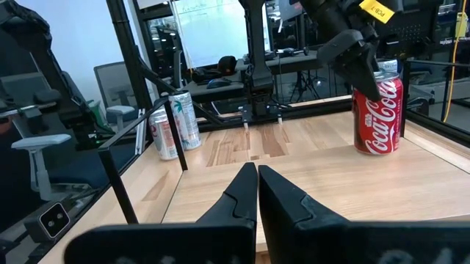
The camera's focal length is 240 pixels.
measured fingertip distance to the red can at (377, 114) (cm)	32
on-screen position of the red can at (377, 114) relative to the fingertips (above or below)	above
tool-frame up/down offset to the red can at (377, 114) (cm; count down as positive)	4
